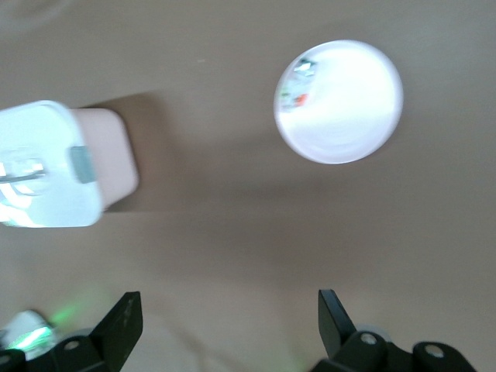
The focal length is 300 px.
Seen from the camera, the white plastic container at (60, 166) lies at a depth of 54.1 cm.
